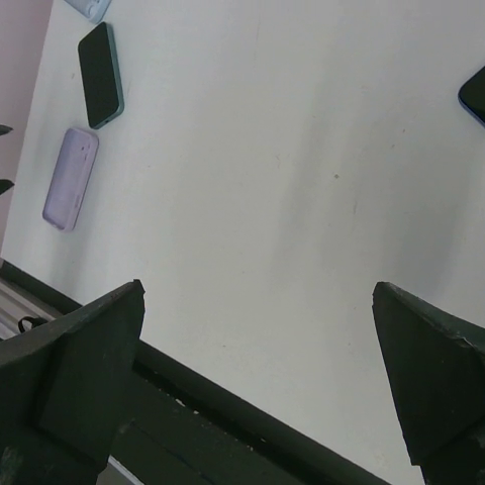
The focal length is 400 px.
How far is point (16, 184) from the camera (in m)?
0.688
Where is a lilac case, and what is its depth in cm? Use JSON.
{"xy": [78, 152], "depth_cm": 59.9}
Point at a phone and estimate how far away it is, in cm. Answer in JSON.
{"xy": [98, 58], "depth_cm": 57.5}
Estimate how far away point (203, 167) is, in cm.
46.9
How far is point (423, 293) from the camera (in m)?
0.332
